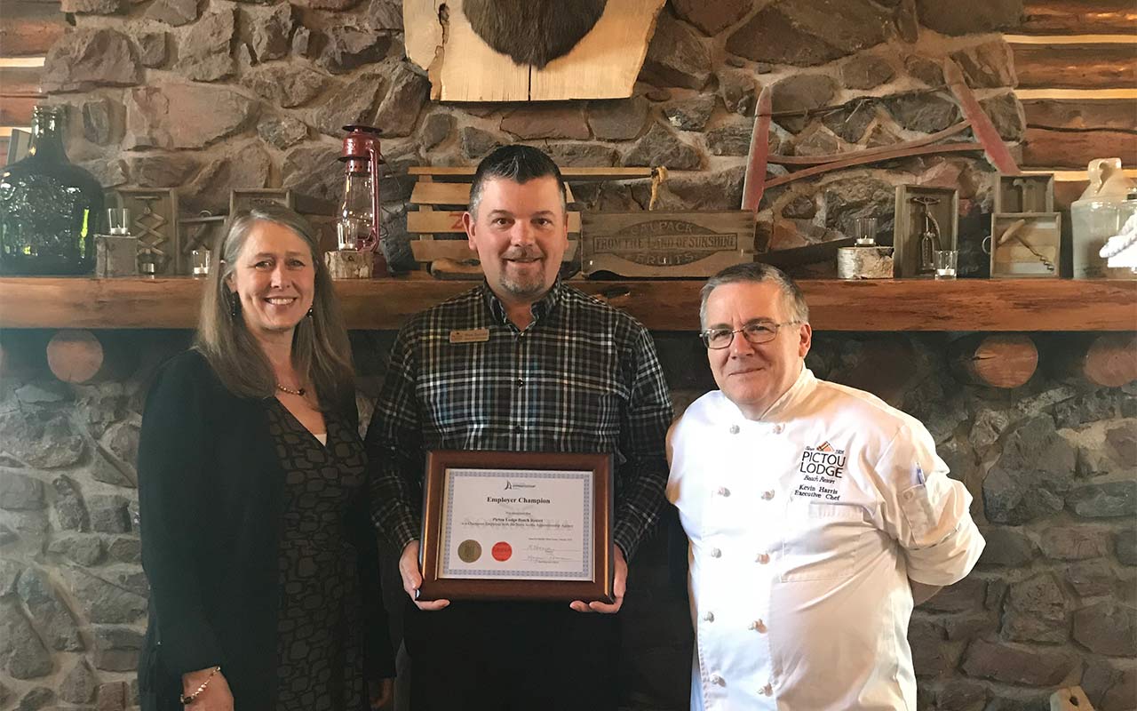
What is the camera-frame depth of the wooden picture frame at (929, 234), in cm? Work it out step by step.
Edges: (924, 185), (924, 277)
Real size across the view ≈ 26.1 cm
Apparent size = 277 − 185 = 92 px
Focal length ≈ 750 px
Distance from the camera = focal length × real size ÷ apparent size = 750 × 26.1 ÷ 92 = 212.8 cm
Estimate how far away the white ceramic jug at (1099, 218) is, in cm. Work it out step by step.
Edges: (1103, 158), (1103, 278)
Real size across the view ≈ 33.2 cm
Apparent size = 278 − 158 = 120 px
Distance from the camera = focal length × real size ÷ apparent size = 750 × 33.2 ÷ 120 = 207.5 cm
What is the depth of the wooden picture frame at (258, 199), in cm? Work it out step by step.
Edges: (228, 203), (291, 198)
Real size across the view ≈ 18.3 cm
Apparent size = √((291 − 228)² + (203 − 198)²) = 63 px
Distance from the camera = focal length × real size ÷ apparent size = 750 × 18.3 ÷ 63 = 217.9 cm
